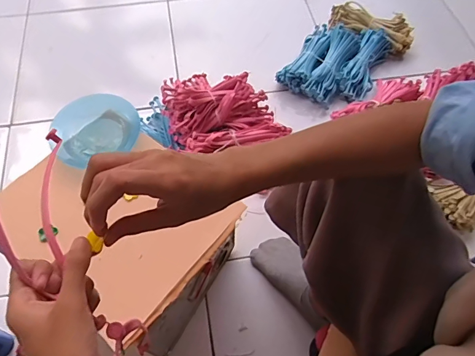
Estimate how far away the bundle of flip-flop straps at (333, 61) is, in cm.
93.5
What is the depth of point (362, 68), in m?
0.92
